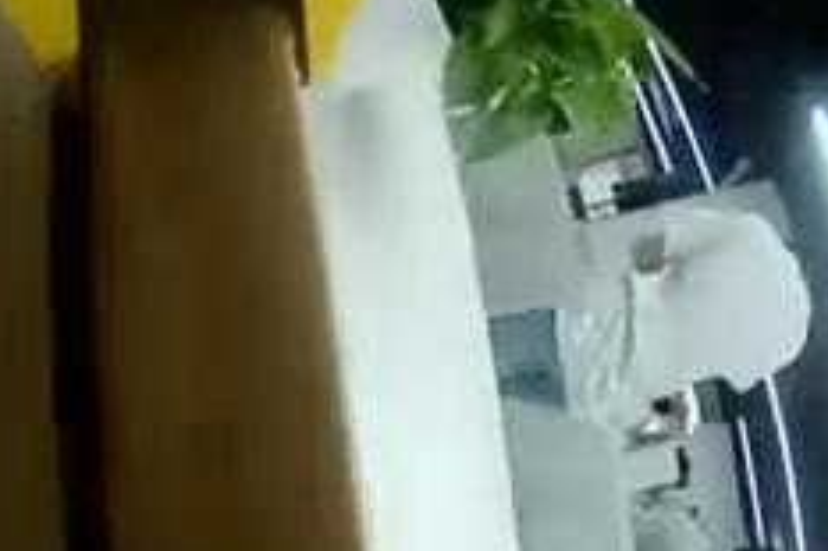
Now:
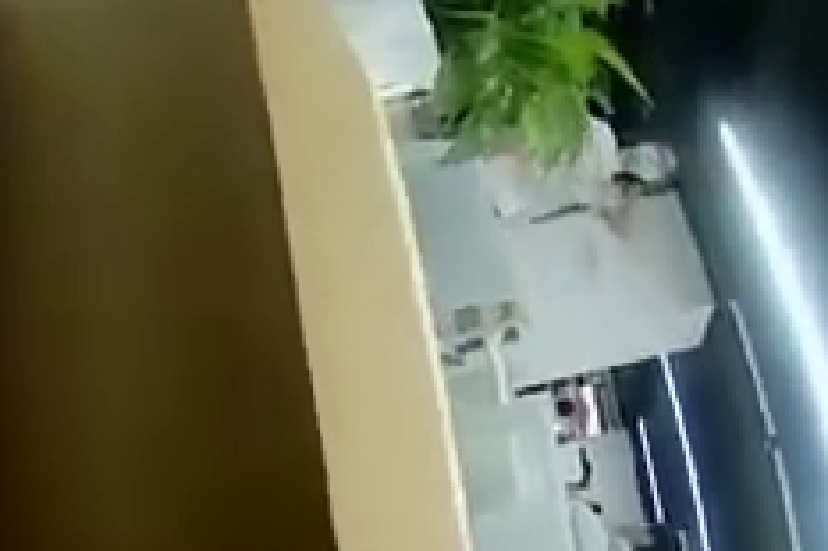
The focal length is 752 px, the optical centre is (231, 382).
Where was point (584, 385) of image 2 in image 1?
[682, 384]
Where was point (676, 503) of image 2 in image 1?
[774, 506]
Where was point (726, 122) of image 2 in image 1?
[820, 113]
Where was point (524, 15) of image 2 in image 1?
out of view
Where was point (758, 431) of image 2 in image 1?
out of view
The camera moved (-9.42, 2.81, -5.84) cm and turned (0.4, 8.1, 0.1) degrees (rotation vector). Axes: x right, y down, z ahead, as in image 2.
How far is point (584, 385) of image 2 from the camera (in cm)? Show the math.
Same point in image 1: (682, 384)
Lens distortion: too large to triangulate
Depth by eye ~ 505.0 cm
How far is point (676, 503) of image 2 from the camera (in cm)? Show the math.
Same point in image 1: (774, 506)
Lens distortion: too large to triangulate
Depth by eye ~ 467.3 cm
